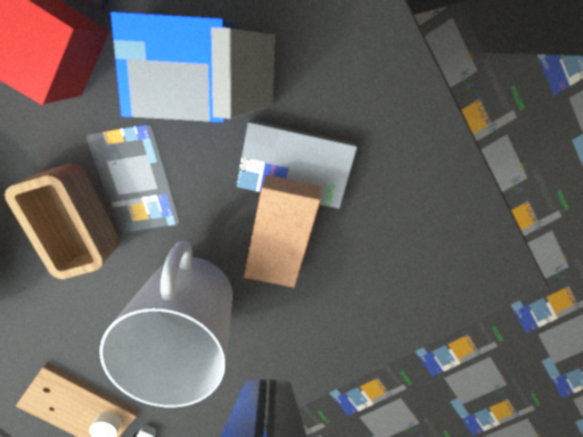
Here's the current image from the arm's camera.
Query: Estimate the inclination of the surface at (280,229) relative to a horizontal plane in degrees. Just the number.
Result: 11
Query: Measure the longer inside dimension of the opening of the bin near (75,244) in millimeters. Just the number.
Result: 69
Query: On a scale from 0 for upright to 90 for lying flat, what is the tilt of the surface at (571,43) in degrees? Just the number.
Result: 0
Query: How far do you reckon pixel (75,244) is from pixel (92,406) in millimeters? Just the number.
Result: 189
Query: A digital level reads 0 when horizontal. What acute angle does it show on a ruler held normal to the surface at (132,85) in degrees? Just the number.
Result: 90
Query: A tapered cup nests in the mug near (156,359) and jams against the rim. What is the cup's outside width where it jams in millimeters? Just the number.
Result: 88
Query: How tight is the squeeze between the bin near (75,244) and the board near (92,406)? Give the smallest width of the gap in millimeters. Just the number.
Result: 132
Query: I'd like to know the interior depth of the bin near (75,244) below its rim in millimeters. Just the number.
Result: 29
